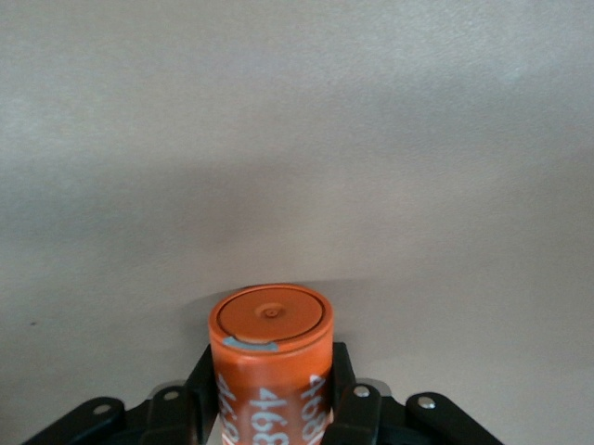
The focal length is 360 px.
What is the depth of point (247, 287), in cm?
15.1
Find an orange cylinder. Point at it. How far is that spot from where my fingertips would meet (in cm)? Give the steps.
Where the fingertips would meet: at (277, 362), depth ≈ 16.4 cm
Orange cylinder: at (271, 329), depth ≈ 12.4 cm
Forward = object depth - fingertip depth = 12.4 - 16.4 = -4.0 cm
Right of the fingertips ≈ 0.0 cm
Down from the fingertips ≈ -2.7 cm
Total distance = √(forward² + right² + down²) = √((-4.0)² + 0.0² + (-2.7)²) = 4.8 cm
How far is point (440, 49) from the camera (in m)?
0.134
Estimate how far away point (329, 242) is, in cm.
15.0
